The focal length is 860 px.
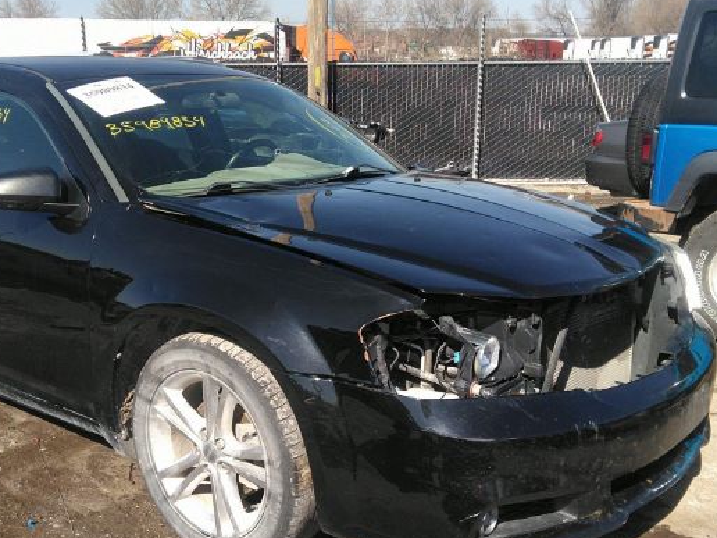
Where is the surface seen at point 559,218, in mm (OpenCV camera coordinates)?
(758, -187, 3388)

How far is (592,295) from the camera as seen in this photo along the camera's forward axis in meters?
2.81

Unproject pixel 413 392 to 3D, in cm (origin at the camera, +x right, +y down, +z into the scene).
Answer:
(16, 36, 254)

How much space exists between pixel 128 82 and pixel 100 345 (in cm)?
122

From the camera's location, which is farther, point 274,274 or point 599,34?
point 599,34

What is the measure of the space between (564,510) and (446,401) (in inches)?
20.9

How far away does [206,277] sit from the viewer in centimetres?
279

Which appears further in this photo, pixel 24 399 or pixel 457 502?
pixel 24 399

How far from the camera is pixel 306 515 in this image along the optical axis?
2.67 metres

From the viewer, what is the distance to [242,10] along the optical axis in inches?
2626

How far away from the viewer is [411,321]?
2.59m

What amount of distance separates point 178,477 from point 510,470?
1221 millimetres

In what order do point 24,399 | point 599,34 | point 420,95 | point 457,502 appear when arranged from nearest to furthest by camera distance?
point 457,502 → point 24,399 → point 420,95 → point 599,34

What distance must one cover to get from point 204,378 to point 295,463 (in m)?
0.44

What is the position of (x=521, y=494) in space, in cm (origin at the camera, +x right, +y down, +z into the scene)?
(46, 64, 249)

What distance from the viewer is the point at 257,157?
12.1 feet

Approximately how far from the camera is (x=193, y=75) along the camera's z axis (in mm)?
4002

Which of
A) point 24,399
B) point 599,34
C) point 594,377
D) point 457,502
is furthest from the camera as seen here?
point 599,34

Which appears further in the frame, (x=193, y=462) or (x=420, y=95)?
(x=420, y=95)

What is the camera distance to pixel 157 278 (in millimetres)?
2899

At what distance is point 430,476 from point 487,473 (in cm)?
16

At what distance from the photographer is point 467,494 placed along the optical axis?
7.98ft

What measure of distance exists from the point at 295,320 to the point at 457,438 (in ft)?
1.94
